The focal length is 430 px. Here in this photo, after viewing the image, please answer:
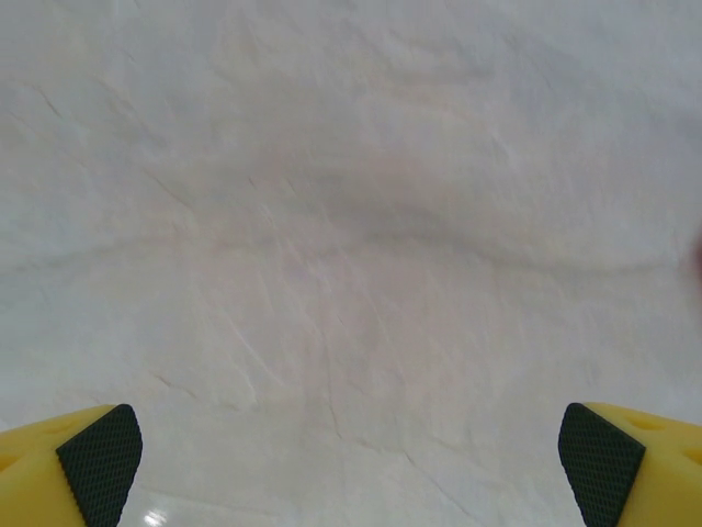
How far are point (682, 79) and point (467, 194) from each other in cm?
16.2

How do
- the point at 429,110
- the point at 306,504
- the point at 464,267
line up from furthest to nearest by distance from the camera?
1. the point at 429,110
2. the point at 464,267
3. the point at 306,504

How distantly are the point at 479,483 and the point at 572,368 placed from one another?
80mm

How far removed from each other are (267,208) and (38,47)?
0.189m

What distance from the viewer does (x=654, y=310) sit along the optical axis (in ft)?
0.795

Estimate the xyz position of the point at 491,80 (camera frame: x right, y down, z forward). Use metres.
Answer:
(0.094, -0.117, 0.272)

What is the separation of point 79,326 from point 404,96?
23.6 cm

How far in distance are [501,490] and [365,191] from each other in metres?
0.179

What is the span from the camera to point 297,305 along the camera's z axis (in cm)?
24.3

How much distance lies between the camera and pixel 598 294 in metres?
0.244

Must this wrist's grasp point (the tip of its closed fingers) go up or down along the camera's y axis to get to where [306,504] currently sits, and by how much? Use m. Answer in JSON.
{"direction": "down", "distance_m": 0.089}

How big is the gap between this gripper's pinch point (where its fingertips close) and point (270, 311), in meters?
0.156

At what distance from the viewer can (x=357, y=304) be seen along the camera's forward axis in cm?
24.4

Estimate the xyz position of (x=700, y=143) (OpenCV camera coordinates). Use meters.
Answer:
(0.220, -0.075, 0.263)

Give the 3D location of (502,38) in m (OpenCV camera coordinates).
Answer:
(0.103, -0.147, 0.279)

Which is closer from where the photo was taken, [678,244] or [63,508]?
[63,508]

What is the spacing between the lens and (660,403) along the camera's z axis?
0.761 feet

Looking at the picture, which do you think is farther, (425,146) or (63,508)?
(425,146)

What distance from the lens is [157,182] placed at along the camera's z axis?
0.259 metres

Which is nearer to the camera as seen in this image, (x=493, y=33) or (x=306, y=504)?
(x=306, y=504)

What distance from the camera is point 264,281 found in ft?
0.808

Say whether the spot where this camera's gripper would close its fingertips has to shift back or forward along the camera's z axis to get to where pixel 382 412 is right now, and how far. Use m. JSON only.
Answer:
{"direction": "forward", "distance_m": 0.139}

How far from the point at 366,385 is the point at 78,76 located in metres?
0.264

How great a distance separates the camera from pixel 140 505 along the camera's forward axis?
0.727 ft

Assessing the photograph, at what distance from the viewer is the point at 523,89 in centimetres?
27.1

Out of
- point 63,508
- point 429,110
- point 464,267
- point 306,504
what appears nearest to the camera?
point 63,508

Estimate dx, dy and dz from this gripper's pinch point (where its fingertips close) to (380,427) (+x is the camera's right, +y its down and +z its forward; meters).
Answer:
(0.018, 0.052, 0.137)
